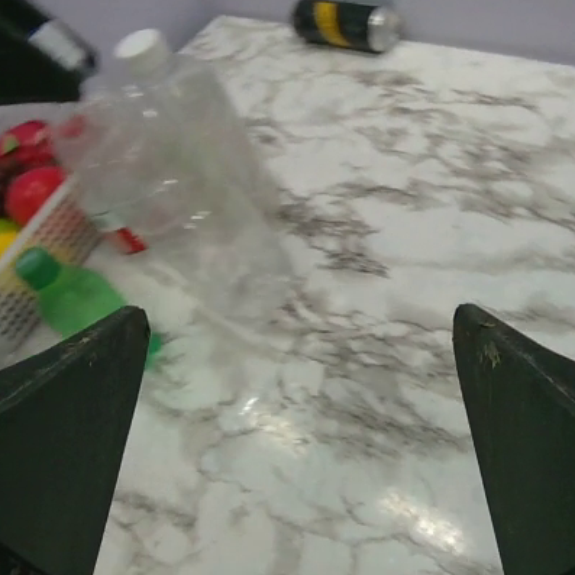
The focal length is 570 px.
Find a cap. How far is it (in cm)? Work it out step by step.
Pixel: (141, 49)
Opposite edges: (123, 61), (165, 40)
Size in pixels = sqrt((165 - 123)^2 + (61 - 40)^2) = 47 px
True size ≈ 3.8 cm
Distance = focal length * true size / size in pixels = 570 * 3.8 / 47 = 46.1 cm
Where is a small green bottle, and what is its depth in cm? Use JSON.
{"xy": [77, 297], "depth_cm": 46.5}
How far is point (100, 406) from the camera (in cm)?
11.6
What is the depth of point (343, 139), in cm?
66.2
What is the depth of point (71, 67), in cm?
27.2
